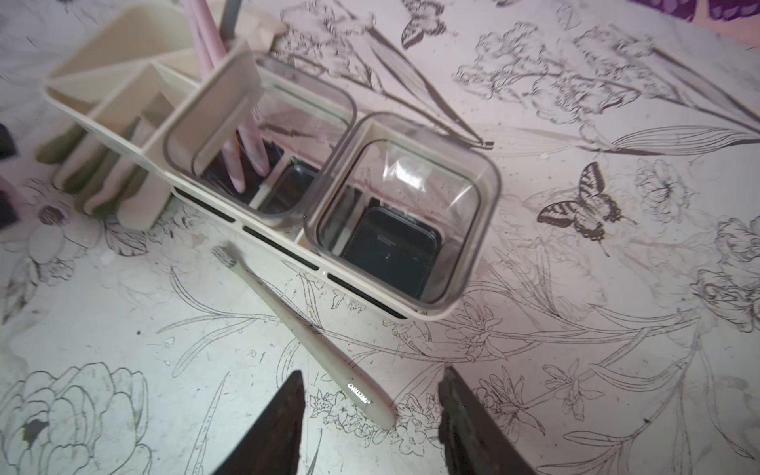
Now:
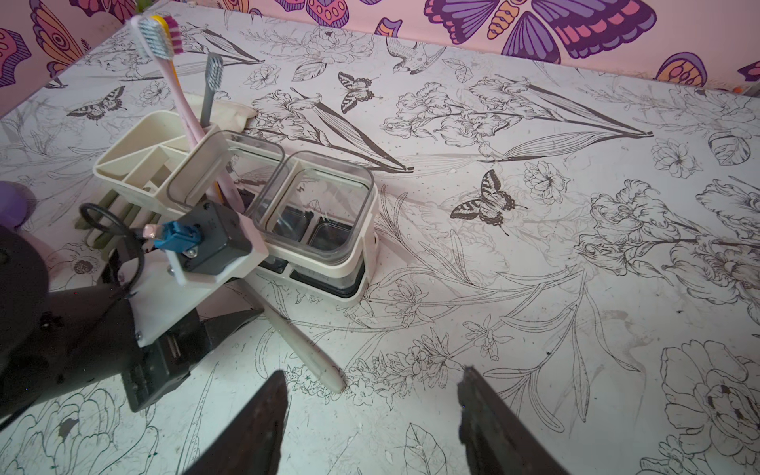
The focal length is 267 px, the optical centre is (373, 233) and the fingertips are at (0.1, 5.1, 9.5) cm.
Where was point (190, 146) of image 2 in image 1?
[203, 70]
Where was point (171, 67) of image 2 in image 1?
out of view
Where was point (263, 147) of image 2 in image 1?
[319, 92]
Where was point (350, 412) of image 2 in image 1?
[395, 461]
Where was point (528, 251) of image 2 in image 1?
[632, 281]
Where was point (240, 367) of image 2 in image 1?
[257, 383]
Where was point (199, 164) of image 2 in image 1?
[215, 103]
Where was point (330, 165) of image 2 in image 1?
[419, 139]
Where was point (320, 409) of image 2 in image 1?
[357, 452]
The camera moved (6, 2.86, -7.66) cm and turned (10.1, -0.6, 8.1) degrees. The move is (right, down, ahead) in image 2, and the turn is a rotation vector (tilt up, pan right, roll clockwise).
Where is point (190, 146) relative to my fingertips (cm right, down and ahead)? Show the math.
In image 1: (203, 70)
Lens distortion: small
Without the rotation = (203, 70) rotated by (-10.1, 0.6, -8.1) degrees = (203, 152)
Shift in x = 203 − 190 = 13 px
Pixels from centre = 203 − 373 = -170 px
Depth = (focal length × move right − pixels from centre × move ahead) / shift = (267 × 6 − (-170) × (-7.66)) / 13 = (1602 − 1302.2) / 13 = 299.8 / 13 = 23.1 cm
Right of the camera ≈ -15.8 cm
Down from the camera ≈ -7.0 cm
From the fingertips = (right, down, depth) − fingertips = (-15.8, -7.0, 23.1) − (0.1, 5.1, 9.5) = (-15.9, -12.1, 13.6) cm
Would closing now pinch that exact spot? no
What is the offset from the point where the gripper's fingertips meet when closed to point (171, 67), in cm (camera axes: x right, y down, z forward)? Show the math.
In image 1: out of view, so can't triangulate
Depth by eye ≈ 19.8 cm
Right of the camera ≈ -15.0 cm
Down from the camera ≈ -11.5 cm
From the fingertips = (right, down, depth) − fingertips = (-15.0, -11.5, 19.8) − (0.1, 5.1, 9.5) = (-15.1, -16.6, 10.3) cm
Would closing now pinch that exact spot? no
